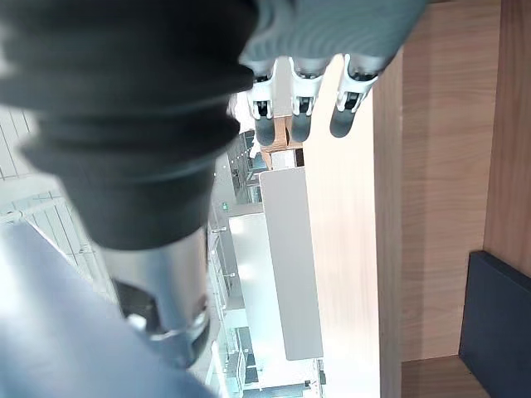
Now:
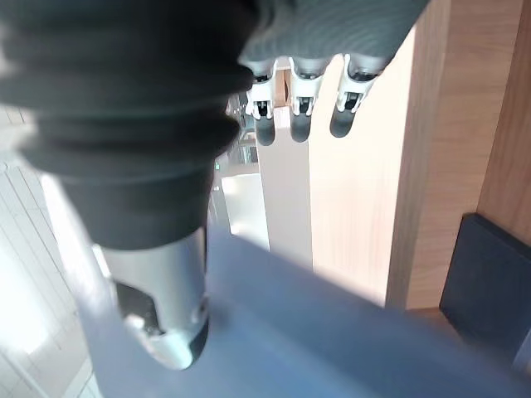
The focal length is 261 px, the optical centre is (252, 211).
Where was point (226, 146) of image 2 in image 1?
on the gripper
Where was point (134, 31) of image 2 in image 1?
on the gripper
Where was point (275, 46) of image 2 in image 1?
on the gripper
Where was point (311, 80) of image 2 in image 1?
on the gripper
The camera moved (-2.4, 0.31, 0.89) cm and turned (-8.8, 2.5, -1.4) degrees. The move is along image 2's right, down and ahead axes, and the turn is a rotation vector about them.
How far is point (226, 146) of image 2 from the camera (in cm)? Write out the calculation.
In image 1: it moves with the camera, so can't triangulate
Depth ≈ 6.4 cm
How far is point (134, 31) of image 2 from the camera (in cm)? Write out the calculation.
In image 1: it moves with the camera, so can't triangulate
Depth ≈ 4.4 cm
